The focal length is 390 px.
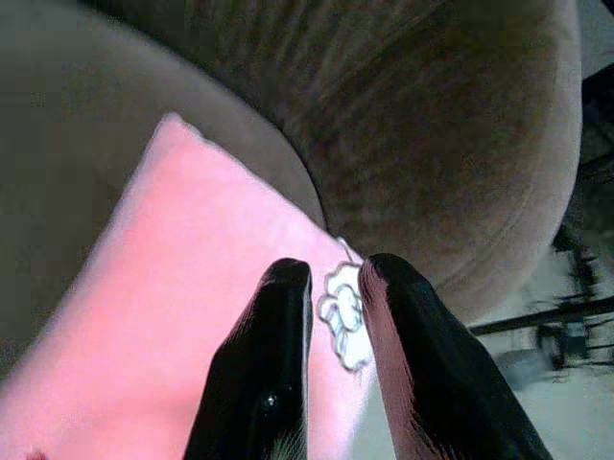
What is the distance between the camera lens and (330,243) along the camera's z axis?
0.349 meters

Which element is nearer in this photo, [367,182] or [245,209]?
[245,209]

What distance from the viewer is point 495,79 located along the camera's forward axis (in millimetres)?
362

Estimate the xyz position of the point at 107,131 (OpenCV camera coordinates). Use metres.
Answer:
(-0.225, -0.106, 0.434)

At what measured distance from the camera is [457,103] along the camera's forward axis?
1.233 feet

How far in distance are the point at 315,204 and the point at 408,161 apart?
16.5 cm

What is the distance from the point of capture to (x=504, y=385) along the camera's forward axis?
62mm

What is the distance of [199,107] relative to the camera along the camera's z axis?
0.513 metres

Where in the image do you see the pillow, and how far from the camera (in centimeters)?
(181,278), 28.2 centimeters

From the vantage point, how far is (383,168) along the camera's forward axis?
0.427m

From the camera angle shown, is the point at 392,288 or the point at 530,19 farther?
the point at 530,19

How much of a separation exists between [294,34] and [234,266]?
0.296 m

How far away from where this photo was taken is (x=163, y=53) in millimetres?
520

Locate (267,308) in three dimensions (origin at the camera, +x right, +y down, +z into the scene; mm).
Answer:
(-8, 16, 74)

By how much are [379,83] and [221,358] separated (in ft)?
1.331

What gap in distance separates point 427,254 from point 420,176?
8.1 cm

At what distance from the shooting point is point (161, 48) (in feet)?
1.712

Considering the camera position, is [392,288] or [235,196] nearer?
[392,288]
